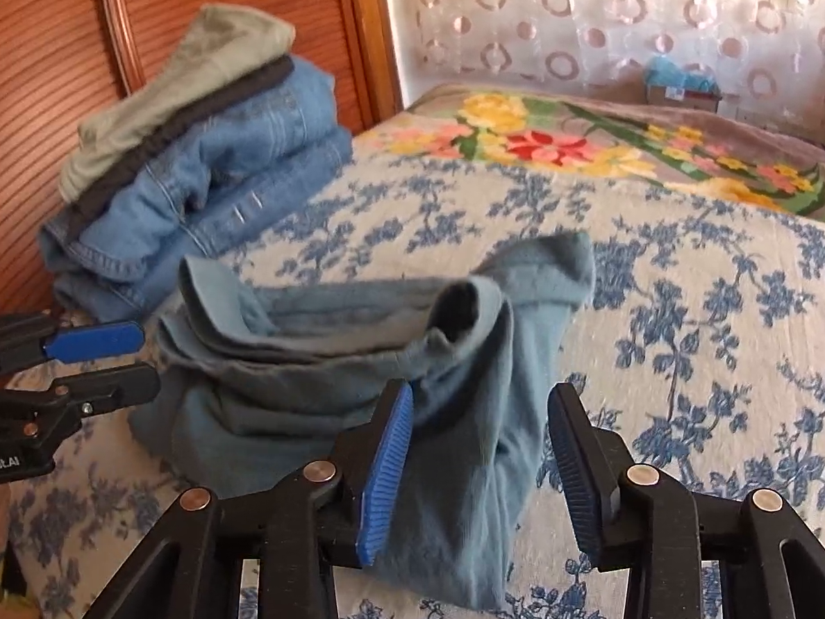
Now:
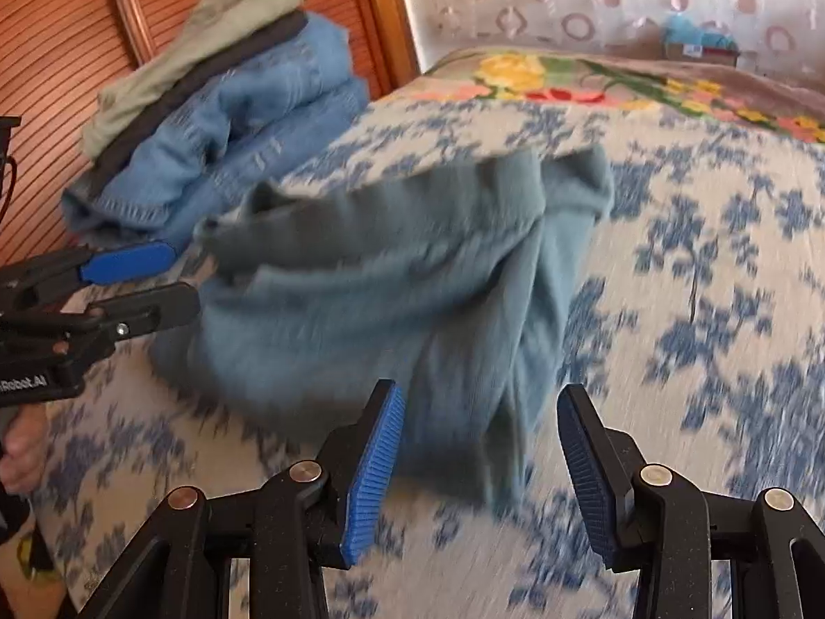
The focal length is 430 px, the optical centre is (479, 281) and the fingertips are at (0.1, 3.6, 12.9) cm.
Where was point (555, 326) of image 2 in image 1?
[535, 431]
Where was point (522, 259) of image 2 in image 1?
[501, 358]
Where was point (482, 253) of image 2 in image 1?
[461, 355]
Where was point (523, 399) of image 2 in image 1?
[505, 502]
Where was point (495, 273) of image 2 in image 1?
[474, 376]
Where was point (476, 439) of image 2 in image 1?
[459, 538]
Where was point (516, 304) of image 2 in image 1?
[494, 403]
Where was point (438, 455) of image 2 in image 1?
[425, 557]
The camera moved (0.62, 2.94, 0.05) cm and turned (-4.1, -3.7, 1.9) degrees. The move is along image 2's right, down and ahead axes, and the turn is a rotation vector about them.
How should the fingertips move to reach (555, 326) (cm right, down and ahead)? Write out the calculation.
Match in image 1: (535, 431)
Lens distortion: too large to triangulate
Estimated depth ≈ 16.3 cm
Right of the camera = (x - centre x) · depth / focal length = (555 - 479) · 16.3 / 430 = 2.9 cm
Down from the camera = (y - centre y) · depth / focal length = (326 - 281) · 16.3 / 430 = 1.7 cm
Offset = (right, down, depth) - fingertips = (2.9, 1.7, 16.3) - (0.1, 3.6, 12.9) = (2.8, -1.9, 3.4) cm
If I closed now, would that point be between the fingertips? no
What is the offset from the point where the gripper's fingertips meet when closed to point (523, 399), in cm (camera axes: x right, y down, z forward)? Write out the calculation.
Match in image 1: (505, 502)
Lens distortion: too large to triangulate
Estimated depth ≈ 14.4 cm
Right of the camera ≈ 1.6 cm
Down from the camera ≈ 4.1 cm
Offset = (right, down, depth) - fingertips = (1.6, 4.1, 14.4) - (0.1, 3.6, 12.9) = (1.5, 0.5, 1.5) cm
If I closed now, would that point be between the fingertips? maybe
